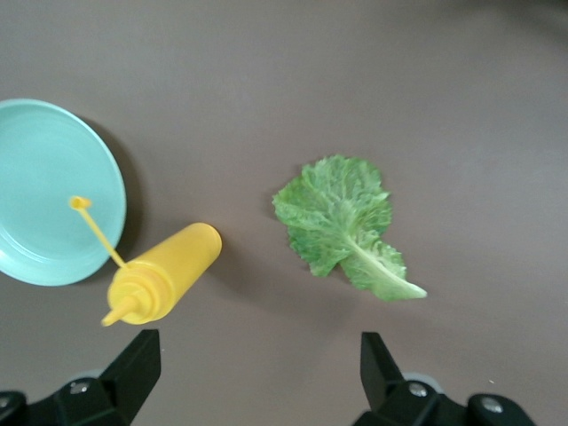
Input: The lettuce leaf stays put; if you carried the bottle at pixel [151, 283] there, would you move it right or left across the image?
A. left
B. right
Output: B.
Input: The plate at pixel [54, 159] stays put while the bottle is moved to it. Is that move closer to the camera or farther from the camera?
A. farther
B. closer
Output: A.
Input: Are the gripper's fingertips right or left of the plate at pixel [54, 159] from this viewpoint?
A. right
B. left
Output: A.
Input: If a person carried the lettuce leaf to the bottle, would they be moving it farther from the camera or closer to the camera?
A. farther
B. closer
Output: B.
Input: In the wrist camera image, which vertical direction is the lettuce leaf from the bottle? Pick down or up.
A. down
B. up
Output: B.
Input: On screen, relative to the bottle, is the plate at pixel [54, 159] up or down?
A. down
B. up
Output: B.
